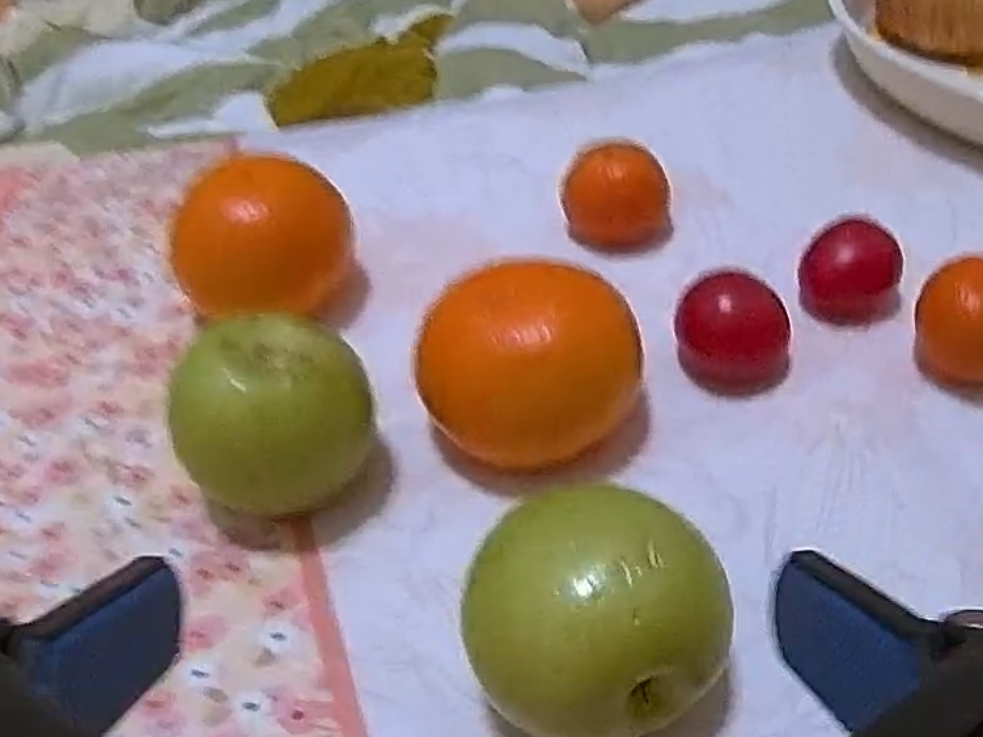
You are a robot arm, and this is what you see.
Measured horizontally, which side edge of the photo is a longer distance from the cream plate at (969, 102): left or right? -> Left.
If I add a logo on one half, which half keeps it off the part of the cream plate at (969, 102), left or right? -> Left.
